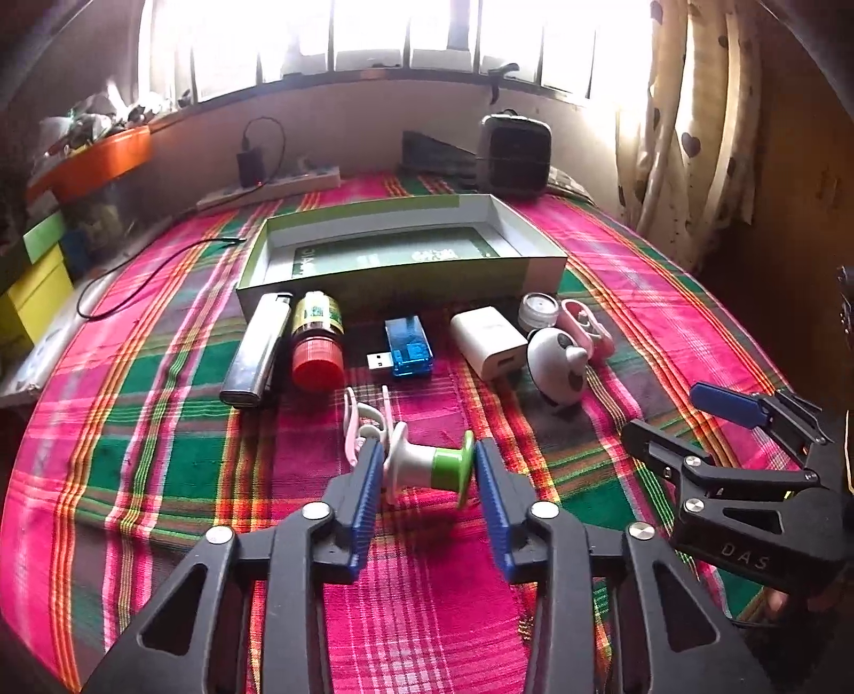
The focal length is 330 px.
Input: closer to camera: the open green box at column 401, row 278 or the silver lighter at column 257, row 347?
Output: the silver lighter
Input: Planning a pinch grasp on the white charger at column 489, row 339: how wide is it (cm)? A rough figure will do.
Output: 3cm
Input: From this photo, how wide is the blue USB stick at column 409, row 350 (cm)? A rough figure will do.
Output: 2cm
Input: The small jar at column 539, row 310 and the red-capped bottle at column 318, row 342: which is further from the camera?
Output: the small jar
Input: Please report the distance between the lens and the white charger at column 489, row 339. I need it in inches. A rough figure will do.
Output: 7in
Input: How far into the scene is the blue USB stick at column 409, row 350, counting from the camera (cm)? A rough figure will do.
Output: 18cm
